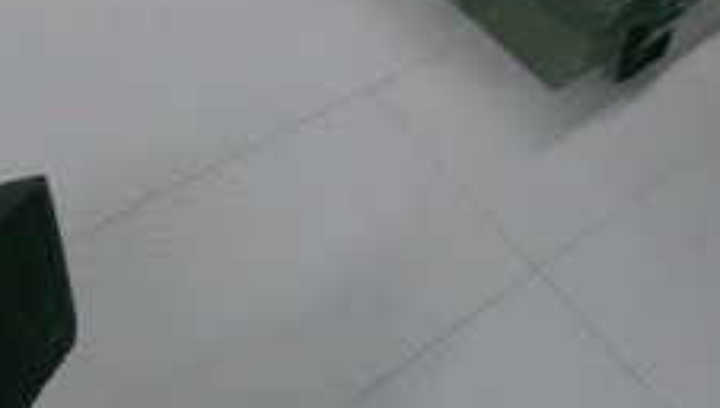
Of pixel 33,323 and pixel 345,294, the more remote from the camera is pixel 345,294.
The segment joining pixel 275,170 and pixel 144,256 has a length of 5.3 cm.
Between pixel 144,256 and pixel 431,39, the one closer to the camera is pixel 144,256.
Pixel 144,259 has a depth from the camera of 21.7 cm.
